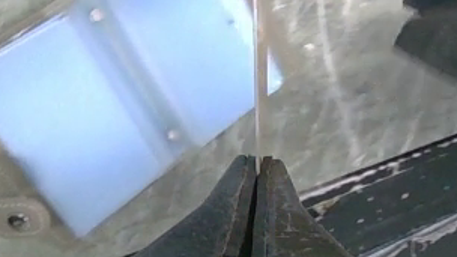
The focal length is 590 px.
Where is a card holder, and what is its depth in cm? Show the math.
Location: (78, 107)
Edges: (57, 1), (165, 171)
Apparent size = √((165 − 57)² + (171 − 1)²) = 201 px
True size ≈ 9.8 cm
Distance from the camera = focal length × true size / apparent size = 590 × 9.8 / 201 = 28.8 cm
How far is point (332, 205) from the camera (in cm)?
38.3
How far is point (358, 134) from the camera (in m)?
0.38
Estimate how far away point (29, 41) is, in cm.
25.1
